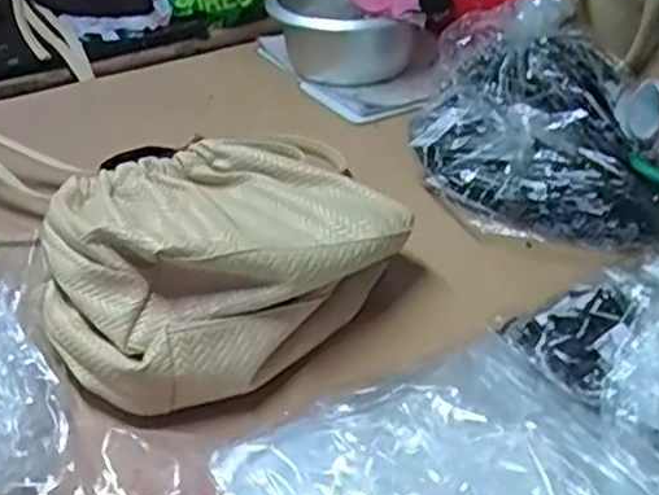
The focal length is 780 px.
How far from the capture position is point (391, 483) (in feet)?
1.615

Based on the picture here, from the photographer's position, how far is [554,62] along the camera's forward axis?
775 mm

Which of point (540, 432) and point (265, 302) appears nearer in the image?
point (540, 432)

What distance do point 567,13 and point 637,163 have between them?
0.198 meters

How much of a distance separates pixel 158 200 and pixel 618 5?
50.3cm

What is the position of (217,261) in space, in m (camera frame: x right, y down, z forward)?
(-0.080, 0.010, 0.551)

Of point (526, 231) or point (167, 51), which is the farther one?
point (167, 51)

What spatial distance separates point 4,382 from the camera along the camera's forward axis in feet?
1.648

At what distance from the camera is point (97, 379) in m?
0.540

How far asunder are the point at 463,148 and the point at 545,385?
0.919 feet

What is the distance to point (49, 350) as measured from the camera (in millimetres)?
580

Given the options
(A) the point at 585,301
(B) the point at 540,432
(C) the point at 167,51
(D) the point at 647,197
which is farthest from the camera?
(C) the point at 167,51

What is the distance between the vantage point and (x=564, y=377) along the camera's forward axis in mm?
572

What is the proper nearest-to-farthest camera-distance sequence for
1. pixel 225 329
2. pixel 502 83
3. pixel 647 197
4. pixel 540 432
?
1. pixel 540 432
2. pixel 225 329
3. pixel 647 197
4. pixel 502 83

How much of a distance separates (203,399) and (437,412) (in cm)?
16.8

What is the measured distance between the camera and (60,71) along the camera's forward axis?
49.27 inches

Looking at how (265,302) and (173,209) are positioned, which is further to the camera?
(173,209)

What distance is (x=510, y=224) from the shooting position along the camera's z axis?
2.451 ft

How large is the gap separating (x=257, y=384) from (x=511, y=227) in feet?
1.007

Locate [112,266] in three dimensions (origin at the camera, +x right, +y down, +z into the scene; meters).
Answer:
(-0.156, 0.014, 0.554)

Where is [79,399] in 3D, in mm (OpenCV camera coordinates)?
(-189, 116, 583)

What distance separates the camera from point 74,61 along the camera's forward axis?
1.316 metres

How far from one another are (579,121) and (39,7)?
1.138 m
